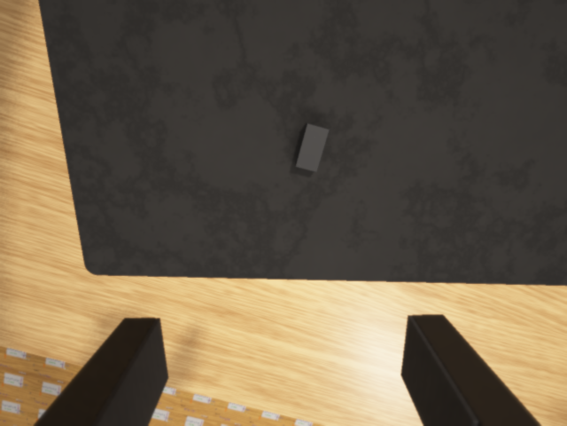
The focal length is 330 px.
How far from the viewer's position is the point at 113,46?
1.135 feet

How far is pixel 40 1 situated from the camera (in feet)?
1.091

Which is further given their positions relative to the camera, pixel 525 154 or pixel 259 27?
pixel 525 154

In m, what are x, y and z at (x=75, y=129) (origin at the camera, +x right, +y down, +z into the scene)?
(-0.235, -0.095, 0.372)

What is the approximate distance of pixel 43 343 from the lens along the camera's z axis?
1.513 ft

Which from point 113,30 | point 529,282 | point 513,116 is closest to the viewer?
point 113,30

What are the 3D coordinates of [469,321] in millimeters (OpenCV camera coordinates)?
(258, 151, 456)

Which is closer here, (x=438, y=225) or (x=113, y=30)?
(x=113, y=30)

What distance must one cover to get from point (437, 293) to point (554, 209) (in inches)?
6.86

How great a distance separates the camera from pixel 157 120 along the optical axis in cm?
36.9

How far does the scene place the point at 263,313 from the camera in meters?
0.449

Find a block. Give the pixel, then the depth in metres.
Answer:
(311,147), 0.364 metres

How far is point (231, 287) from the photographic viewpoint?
0.436 m

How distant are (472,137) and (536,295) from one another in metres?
0.244

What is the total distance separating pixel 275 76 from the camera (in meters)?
0.356

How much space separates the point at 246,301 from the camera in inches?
17.44

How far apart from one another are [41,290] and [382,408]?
20.34 inches

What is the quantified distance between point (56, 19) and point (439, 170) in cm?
44.8
